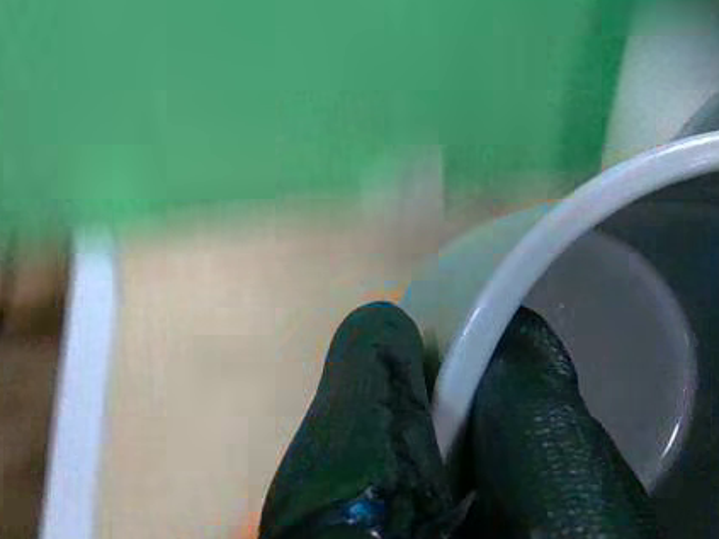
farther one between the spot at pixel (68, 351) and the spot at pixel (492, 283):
spot at pixel (68, 351)
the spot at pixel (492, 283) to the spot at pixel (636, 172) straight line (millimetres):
18
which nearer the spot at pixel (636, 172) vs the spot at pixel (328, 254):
spot at pixel (636, 172)
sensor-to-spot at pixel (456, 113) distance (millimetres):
311
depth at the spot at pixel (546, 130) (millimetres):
320
